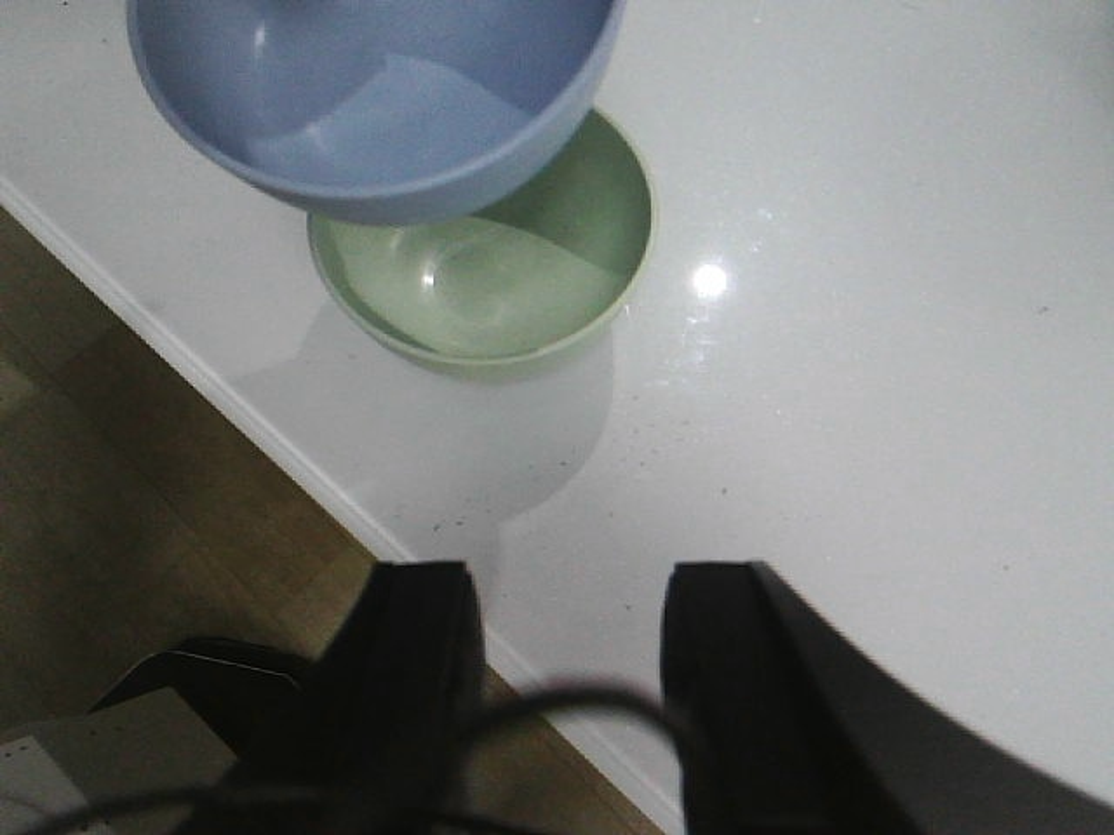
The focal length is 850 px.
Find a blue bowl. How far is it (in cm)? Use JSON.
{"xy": [369, 112], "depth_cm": 28.4}
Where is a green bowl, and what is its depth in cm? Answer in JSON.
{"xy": [500, 286], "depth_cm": 37.6}
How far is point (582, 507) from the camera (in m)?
0.34
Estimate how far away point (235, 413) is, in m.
0.36
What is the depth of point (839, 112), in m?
0.43
